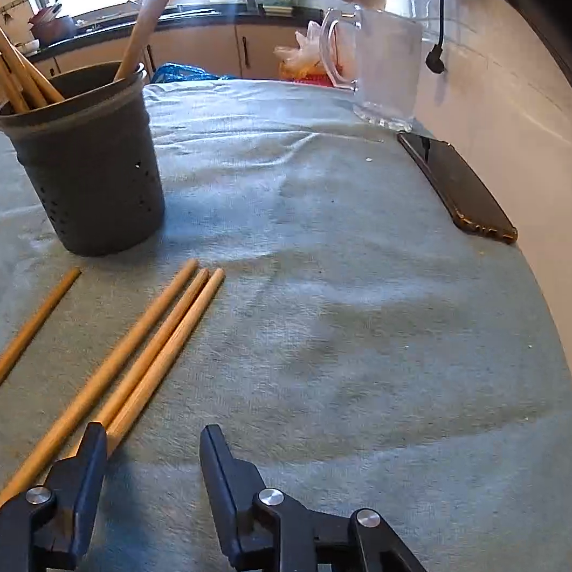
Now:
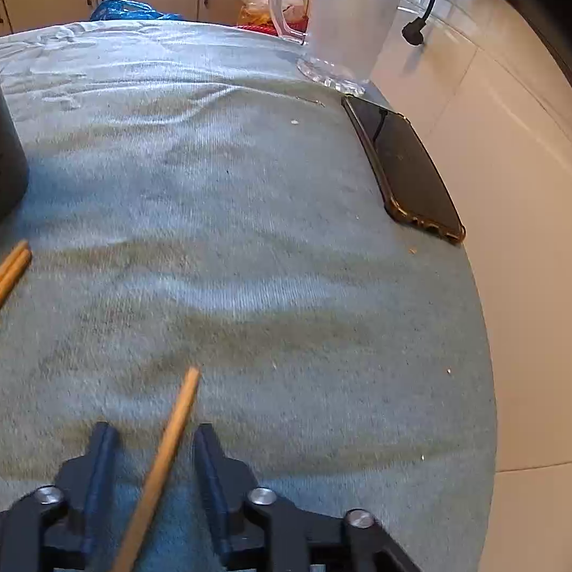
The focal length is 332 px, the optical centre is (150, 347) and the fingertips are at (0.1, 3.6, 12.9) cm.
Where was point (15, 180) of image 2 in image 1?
[157, 205]
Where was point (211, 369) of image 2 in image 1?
[361, 350]
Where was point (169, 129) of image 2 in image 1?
[275, 169]
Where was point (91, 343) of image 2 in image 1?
[257, 334]
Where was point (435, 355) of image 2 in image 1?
[517, 334]
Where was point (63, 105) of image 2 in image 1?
[175, 150]
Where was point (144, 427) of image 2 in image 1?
[316, 403]
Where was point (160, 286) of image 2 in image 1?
[307, 287]
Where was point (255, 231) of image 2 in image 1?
[366, 244]
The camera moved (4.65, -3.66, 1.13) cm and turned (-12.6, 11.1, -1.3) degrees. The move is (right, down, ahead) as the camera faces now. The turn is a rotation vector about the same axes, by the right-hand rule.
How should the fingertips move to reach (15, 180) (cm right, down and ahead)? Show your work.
In image 1: (157, 205)
Lens distortion: too large to triangulate
Depth ≈ 15.3 cm
Right of the camera ≈ -7.4 cm
Down from the camera ≈ -9.0 cm
From the fingertips = (right, down, depth) − fingertips = (-7.4, -9.0, 15.3) − (0.1, 3.6, 12.9) = (-7.5, -12.6, 2.4) cm
Would closing now pinch that exact spot? no
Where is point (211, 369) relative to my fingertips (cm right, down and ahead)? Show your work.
In image 1: (361, 350)
Lens distortion: large, but it mostly cancels out here
Without the rotation = (361, 350) rotated by (12.6, -11.1, 1.3) degrees = (283, 283)
Shift in y = 283 − 369 = -86 px
Pixels from centre = 283 − 347 = -64 px
Depth = (focal length × move down − pixels from centre × move ahead) ÷ shift = (332 × (-3.66) − (-64) × 1.13) ÷ (-86) = (-1215.12 − (-72.32)) ÷ (-86) = -1142.8 ÷ (-86) = 13.3 cm
Right of the camera = (x − centre x) × depth ÷ focal length = (211 − 150) × 13.3 ÷ 332 = 2.4 cm
Down from the camera = (y − centre y) × depth ÷ focal length = (369 − 347) × 13.3 ÷ 332 = 0.9 cm
From the fingertips = (right, down, depth) − fingertips = (2.4, 0.9, 13.3) − (0.1, 3.6, 12.9) = (2.3, -2.7, 0.4) cm
Would closing now pinch that exact spot? no
